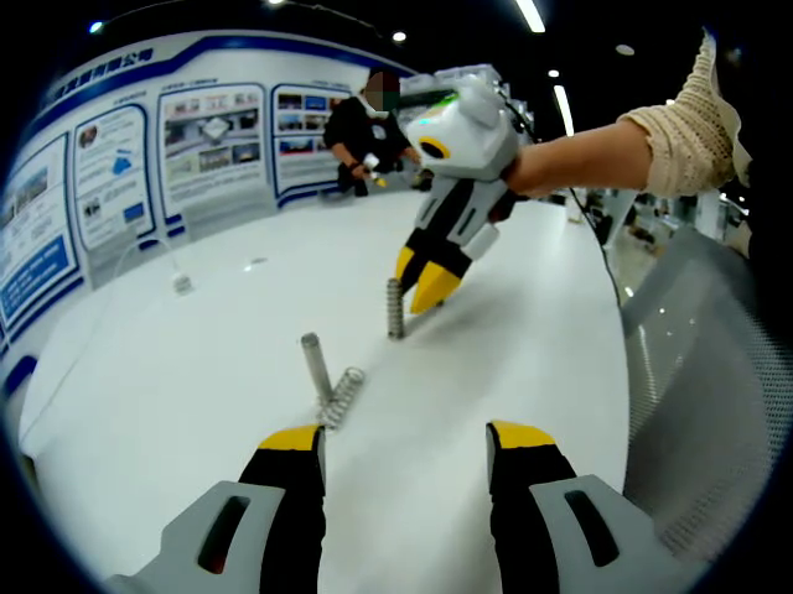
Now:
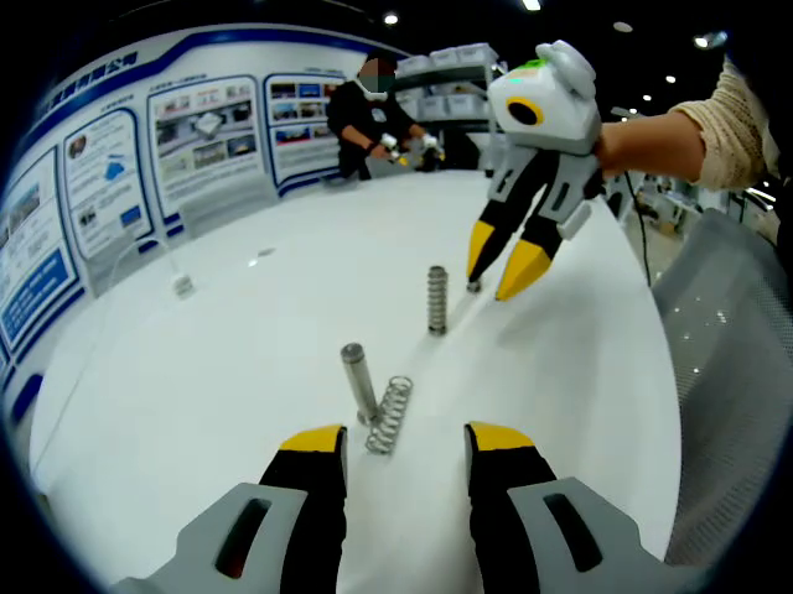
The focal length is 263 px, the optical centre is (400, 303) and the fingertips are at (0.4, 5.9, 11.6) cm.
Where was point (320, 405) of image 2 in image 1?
[294, 399]
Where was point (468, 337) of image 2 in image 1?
[424, 341]
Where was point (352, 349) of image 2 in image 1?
[309, 337]
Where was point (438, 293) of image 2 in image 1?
[395, 302]
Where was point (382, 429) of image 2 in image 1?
[334, 409]
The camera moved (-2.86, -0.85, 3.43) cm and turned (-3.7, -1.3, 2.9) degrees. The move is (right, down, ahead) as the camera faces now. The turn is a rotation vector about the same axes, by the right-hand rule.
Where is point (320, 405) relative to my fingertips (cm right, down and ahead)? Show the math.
Same point in image 1: (294, 399)
Lens distortion: too large to triangulate
Estimated depth ≈ 16.1 cm
Right of the camera ≈ -5.4 cm
Down from the camera ≈ 6.8 cm
From the fingertips = (right, down, depth) - fingertips = (-5.4, 6.8, 16.1) - (0.4, 5.9, 11.6) = (-5.8, 0.9, 4.5) cm
Is that point where the fingertips would close? no
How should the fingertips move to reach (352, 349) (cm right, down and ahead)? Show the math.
Same point in image 1: (309, 337)
Lens distortion: too large to triangulate
Estimated depth ≈ 12.1 cm
Right of the camera = (x - centre x) × depth / focal length = (352 - 400) × 12.1 / 263 = -2.2 cm
Down from the camera = (y - centre y) × depth / focal length = (349 - 303) × 12.1 / 263 = 2.1 cm
From the fingertips = (right, down, depth) - fingertips = (-2.2, 2.1, 12.1) - (0.4, 5.9, 11.6) = (-2.6, -3.8, 0.5) cm
Is that point where the fingertips would close? no
